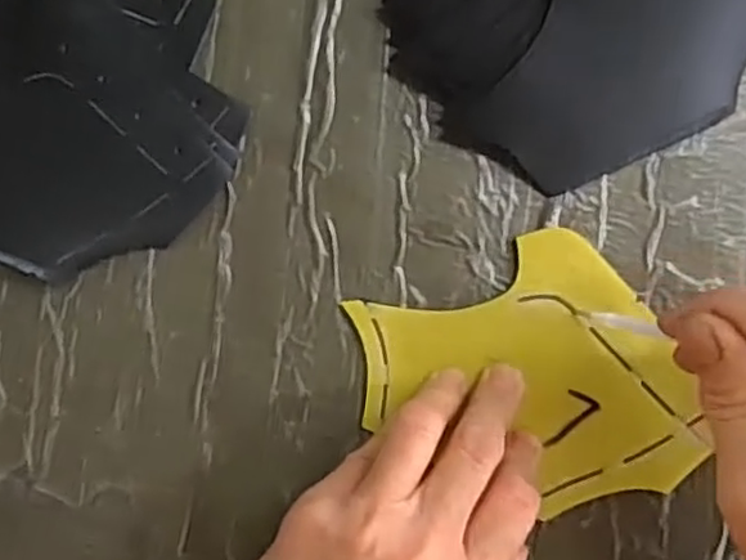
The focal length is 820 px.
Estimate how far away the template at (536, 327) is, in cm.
32.2
